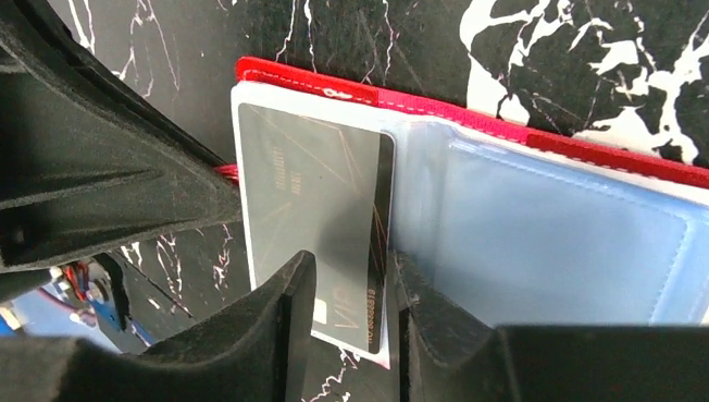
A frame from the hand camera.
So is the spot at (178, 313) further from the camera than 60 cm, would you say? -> nope
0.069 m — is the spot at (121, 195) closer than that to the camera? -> nope
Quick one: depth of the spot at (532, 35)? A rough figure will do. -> roughly 10 cm
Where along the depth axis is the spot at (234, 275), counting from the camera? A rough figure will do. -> roughly 23 cm
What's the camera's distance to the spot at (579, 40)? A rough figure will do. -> roughly 10 cm
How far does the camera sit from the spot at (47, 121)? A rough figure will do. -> roughly 14 cm
